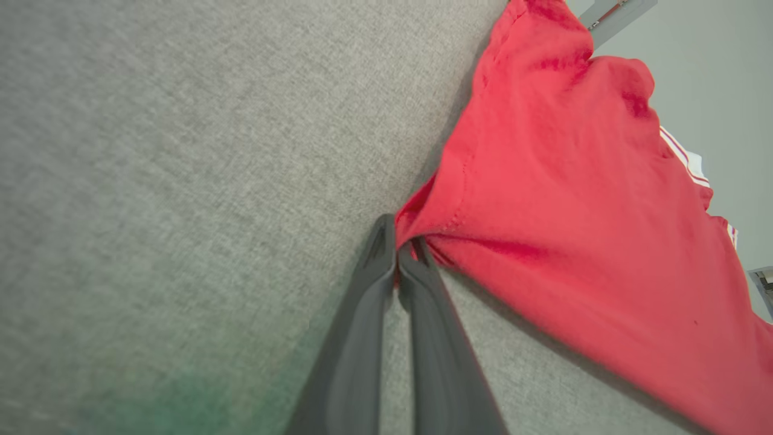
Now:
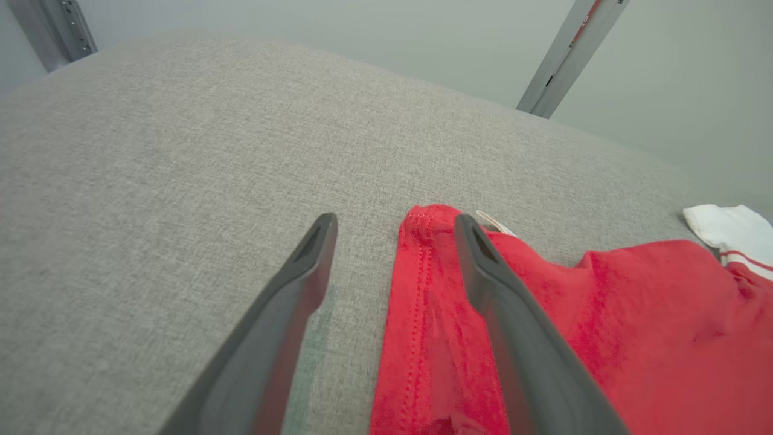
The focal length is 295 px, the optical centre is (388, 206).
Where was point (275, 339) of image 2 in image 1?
on the gripper
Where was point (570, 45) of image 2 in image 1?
[608, 18]
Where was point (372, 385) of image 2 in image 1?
[462, 85]
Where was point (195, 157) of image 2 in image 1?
out of view
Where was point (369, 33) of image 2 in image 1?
out of view
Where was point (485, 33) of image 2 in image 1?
out of view
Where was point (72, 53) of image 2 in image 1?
out of view
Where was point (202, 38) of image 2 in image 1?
out of view
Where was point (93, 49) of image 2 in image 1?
out of view
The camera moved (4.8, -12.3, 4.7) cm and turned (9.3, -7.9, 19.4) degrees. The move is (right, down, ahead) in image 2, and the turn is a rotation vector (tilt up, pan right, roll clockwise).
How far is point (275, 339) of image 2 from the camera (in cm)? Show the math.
Match in image 1: it moves with the camera, so can't triangulate
Depth ~ 6.4 cm
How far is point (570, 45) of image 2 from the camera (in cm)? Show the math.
Match in image 1: (608, 18)
Lens distortion: too large to triangulate
Depth ~ 51.0 cm
